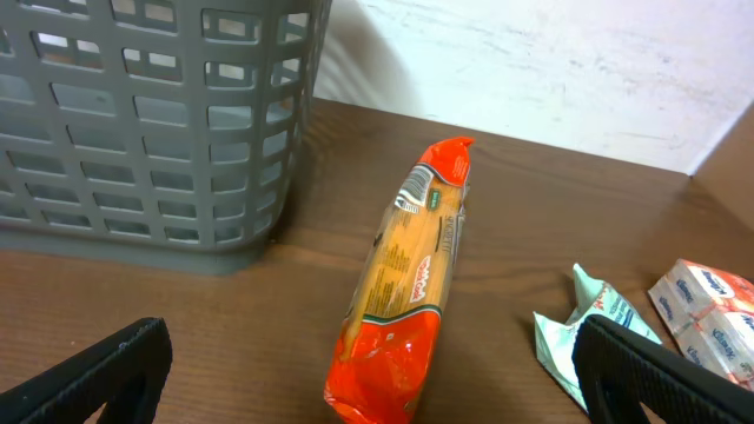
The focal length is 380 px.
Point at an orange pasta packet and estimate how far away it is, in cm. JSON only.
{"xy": [391, 324], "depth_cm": 22.6}
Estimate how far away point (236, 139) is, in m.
0.20
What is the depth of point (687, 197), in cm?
57.2
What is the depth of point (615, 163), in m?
0.62
